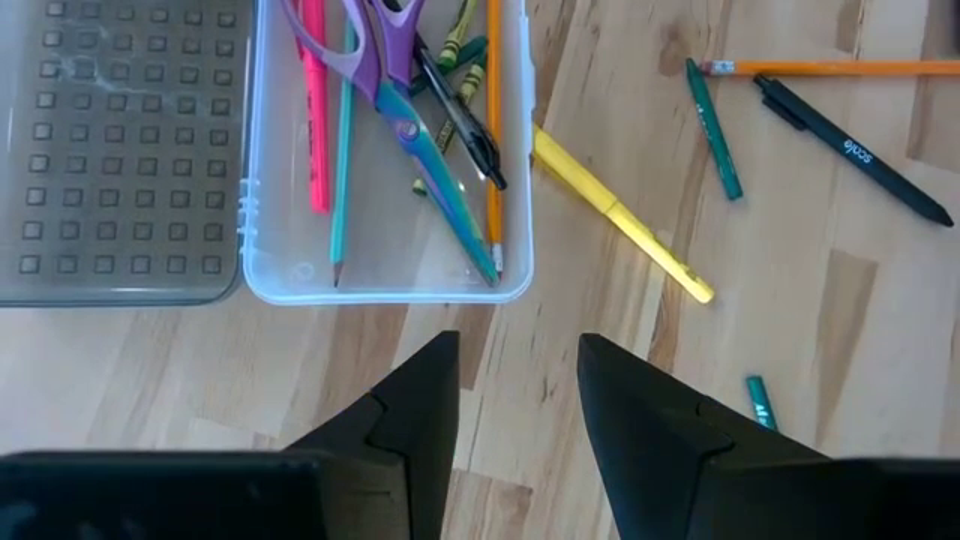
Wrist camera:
* **fingertip aim correction toward the scissors at (354, 65):** Left by 7.5 cm, up by 7.1 cm.
* **offset from gripper axis to the yellow highlighter at (551, 155):** Right by 2.6 cm, up by 2.6 cm.
* **lateral correction for the black pen at (782, 99):** Right by 16.5 cm.
* **which closer to hand, the orange pencil at (881, 68) or the pink pen at (321, 173):** The pink pen.
* **axial distance tip to the black pen at (782, 99):** 20.6 cm.
* **the scissors at (354, 65) depth value:** 24.3 cm.
